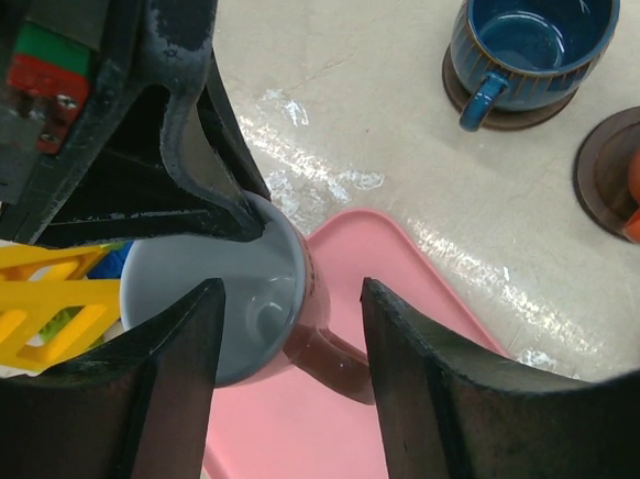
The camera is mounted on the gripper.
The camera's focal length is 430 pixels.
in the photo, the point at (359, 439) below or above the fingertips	below
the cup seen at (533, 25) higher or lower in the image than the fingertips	higher
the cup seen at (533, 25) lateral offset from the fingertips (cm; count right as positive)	15.9
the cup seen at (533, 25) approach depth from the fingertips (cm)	20.9
